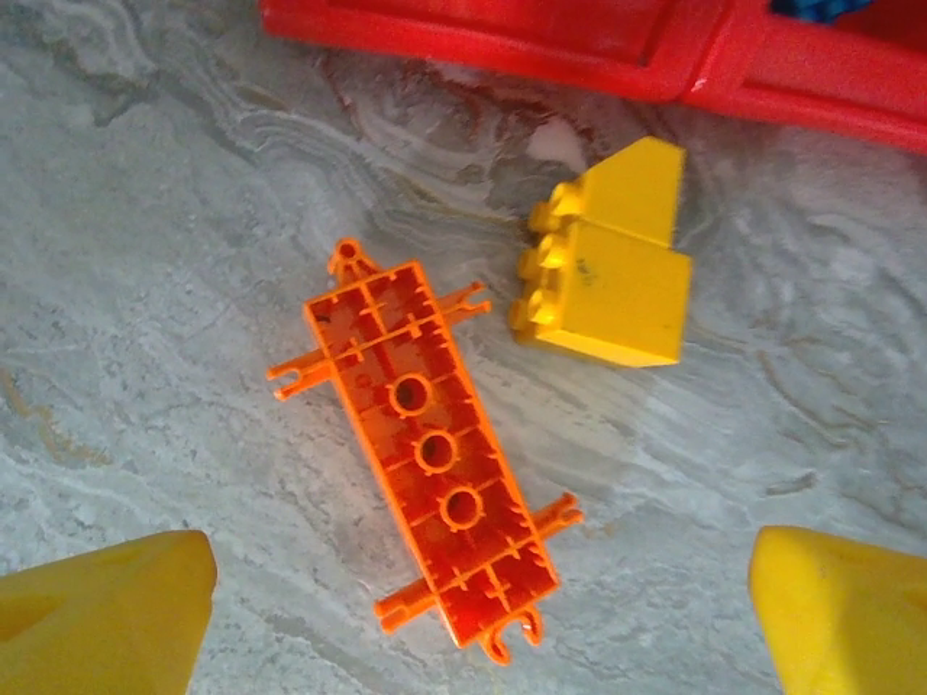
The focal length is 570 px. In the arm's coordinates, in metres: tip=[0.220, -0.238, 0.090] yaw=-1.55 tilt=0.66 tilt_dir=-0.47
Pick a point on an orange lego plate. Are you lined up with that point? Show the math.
Orange lego plate: pixel (428, 464)
Where the gripper would land if lowered straight down: (407, 513)
Gap right in the image ≈ 0.006 m
Gap up in the image ≈ 0.012 m
Image right, in the arm's axes = (cos(yaw), sin(yaw)) = (cos(-1.55), sin(-1.55)) = (0.021, -1.000)
Image up, in the arm's axes = (-sin(yaw), cos(yaw)) = (1.000, 0.021)
Move = gap right · image right + gap up · image up = 0.006 · (0.021, -1.000) + 0.012 · (1.000, 0.021) = (0.012, -0.006) m
Goal = tip + move = (0.220, -0.238) + (0.012, -0.006) = (0.232, -0.244) m
Length of the move = √(0.012² + (-0.006)²) = 0.013 m
Lined up (within 0.02 m)? 0.013 < 0.02, so yes
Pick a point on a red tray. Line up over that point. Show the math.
Red tray: pixel (580, 44)
Where the gripper would land if lowered straight down: (407, 513)
Gap right in the image ≈ 0.044 m
Gap up in the image ≈ 0.126 m
Image right, in the arm's axes = (cos(yaw), sin(yaw)) = (cos(-1.55), sin(-1.55)) = (0.021, -1.000)
Image up, in the arm's axes = (-sin(yaw), cos(yaw)) = (1.000, 0.021)
Move = gap right · image right + gap up · image up = 0.044 · (0.021, -1.000) + 0.126 · (1.000, 0.021) = (0.127, -0.041) m
Goal = tip + move = (0.220, -0.238) + (0.127, -0.041) = (0.347, -0.279) m
Length of the move = √(0.127² + (-0.041)²) = 0.133 m
Lined up before the move (within 0.02 m)? 0.133 ≥ 0.02, so no
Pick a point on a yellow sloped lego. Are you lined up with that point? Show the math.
Yellow sloped lego: pixel (609, 268)
Where the gripper would land if lowered straight down: (407, 513)
Gap right in the image ≈ 0.053 m
Gap up in the image ≈ 0.064 m
Image right, in the arm's axes = (cos(yaw), sin(yaw)) = (cos(-1.55), sin(-1.55)) = (0.021, -1.000)
Image up, in the arm's axes = (-sin(yaw), cos(yaw)) = (1.000, 0.021)
Move = gap right · image right + gap up · image up = 0.053 · (0.021, -1.000) + 0.064 · (1.000, 0.021) = (0.065, -0.052) m
Goal = tip + move = (0.220, -0.238) + (0.065, -0.052) = (0.285, -0.290) m
Length of the move = √(0.065² + (-0.052)²) = 0.083 m
Lined up (within 0.02 m)? 0.083 ≥ 0.02, so no
